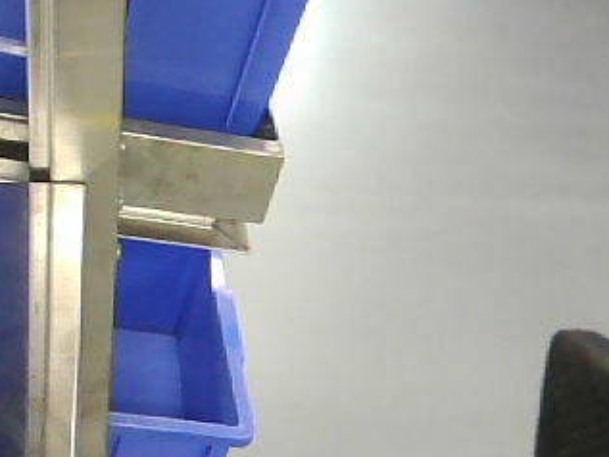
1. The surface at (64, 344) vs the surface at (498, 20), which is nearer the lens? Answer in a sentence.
Of the surface at (64, 344) and the surface at (498, 20), the camera is closer to the surface at (64, 344).
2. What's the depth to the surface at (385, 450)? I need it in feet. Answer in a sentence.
In camera coordinates, the surface at (385, 450) has a depth of 5.2 feet.
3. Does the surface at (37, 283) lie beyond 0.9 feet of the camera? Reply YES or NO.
YES
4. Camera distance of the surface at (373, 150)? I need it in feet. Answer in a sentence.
The surface at (373, 150) has a depth from the camera of 7.5 feet.
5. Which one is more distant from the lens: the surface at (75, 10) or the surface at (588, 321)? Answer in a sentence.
Between the surface at (75, 10) and the surface at (588, 321), the greater distance from the camera belongs to the surface at (588, 321).
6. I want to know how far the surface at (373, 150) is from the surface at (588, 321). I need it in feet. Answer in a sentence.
The direct distance between the surface at (373, 150) and the surface at (588, 321) works out to 2.1 feet.
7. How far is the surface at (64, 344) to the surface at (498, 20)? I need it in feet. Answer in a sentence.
The segment joining the surface at (64, 344) and the surface at (498, 20) has a length of 8.7 feet.
